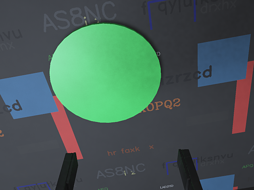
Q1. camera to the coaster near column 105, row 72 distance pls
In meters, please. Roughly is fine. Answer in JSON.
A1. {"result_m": 0.21}

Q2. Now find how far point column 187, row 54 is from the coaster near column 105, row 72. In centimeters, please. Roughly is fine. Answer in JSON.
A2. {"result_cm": 8}

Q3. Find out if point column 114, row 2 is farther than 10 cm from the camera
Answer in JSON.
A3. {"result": true}

